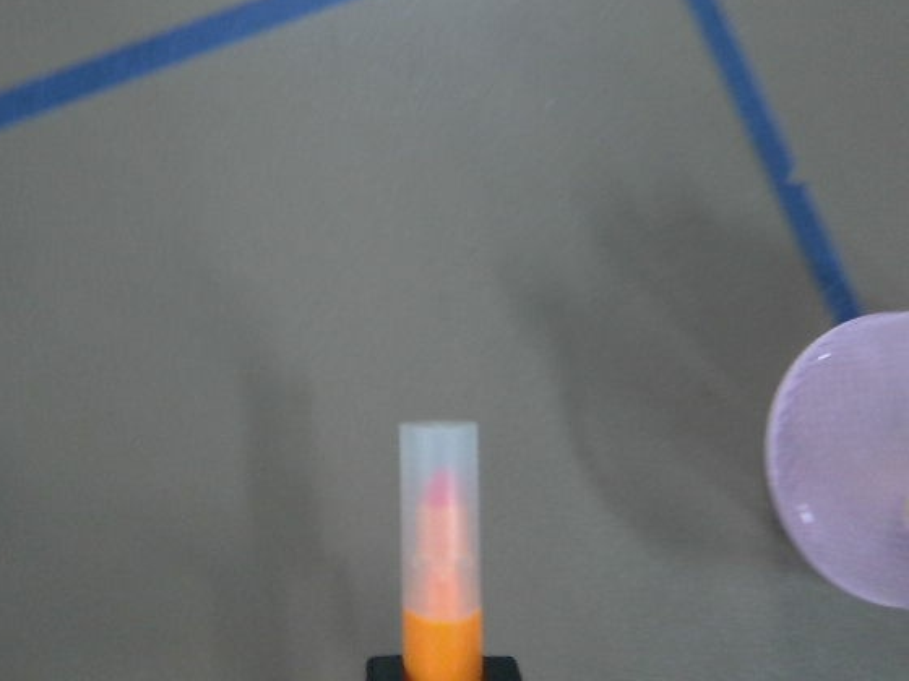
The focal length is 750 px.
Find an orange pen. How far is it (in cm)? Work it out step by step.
Position in the image: (439, 449)
Endpoints: (403, 551), (478, 550)
Size in pixels = √((478 - 403)² + (551 - 550)²) = 75 px
Real size ≈ 1.4 cm
Distance = focal length × real size / size in pixels = 750 × 1.4 / 75 = 14.0 cm
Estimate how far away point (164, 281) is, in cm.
20.6
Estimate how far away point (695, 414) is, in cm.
21.3
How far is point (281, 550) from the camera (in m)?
0.199
